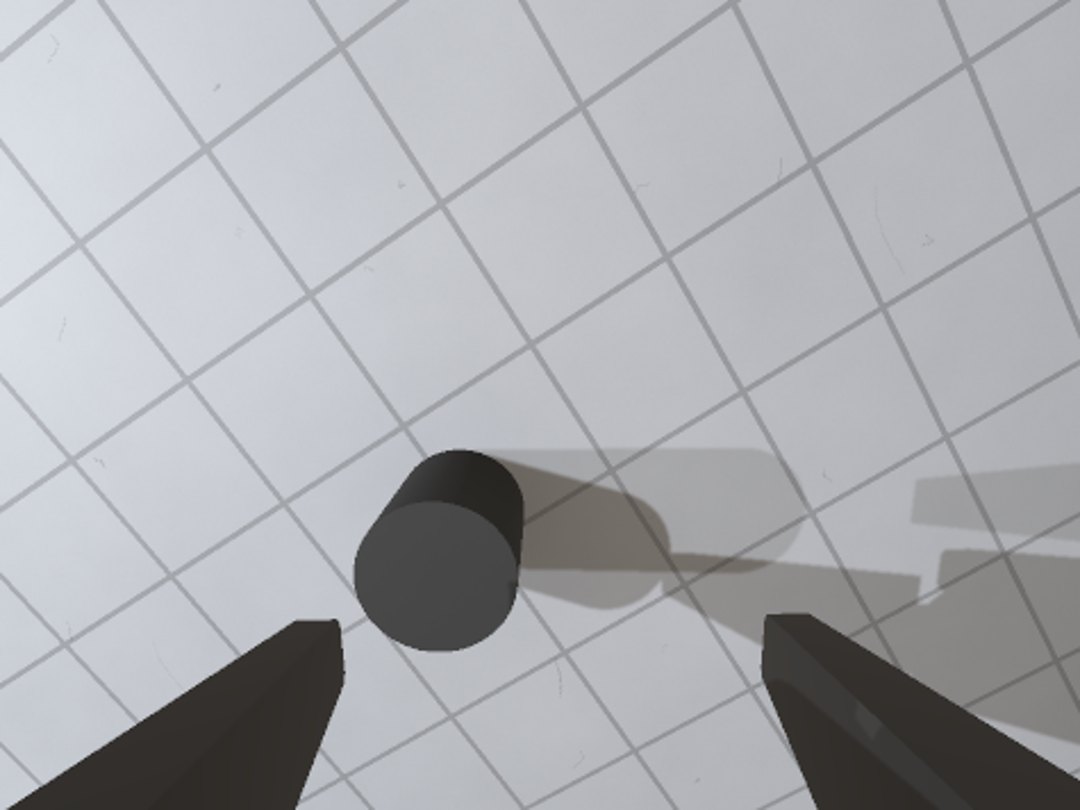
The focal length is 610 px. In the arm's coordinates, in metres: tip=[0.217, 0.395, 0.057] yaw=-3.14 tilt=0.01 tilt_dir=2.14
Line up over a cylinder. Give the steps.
Cylinder: at (444, 554)
Where the gripper would land: (549, 496)
Gap right in the picture ~ -0.025 m
Gap up in the picture ~ 0.002 m
Picture right, in the arm's axes = (cos(yaw), sin(yaw)) = (cos(-3.14), sin(-3.14)) = (-1.000, -0.002)
Picture up, in the arm's axes = (-sin(yaw), cos(yaw)) = (0.002, -1.000)
Move = gap right * picture right + gap up * picture up = -0.025 * (-1.000, -0.002) + 0.002 * (0.002, -1.000) = (0.025, -0.002) m
New position = tip + move = (0.217, 0.395) + (0.025, -0.002) = (0.242, 0.393) m
Distance to move = sqrt(0.025**2 + (-0.002)**2) = 0.025 m
Lined up before moving (within 0.02 m)? 0.025 >= 0.02, so no
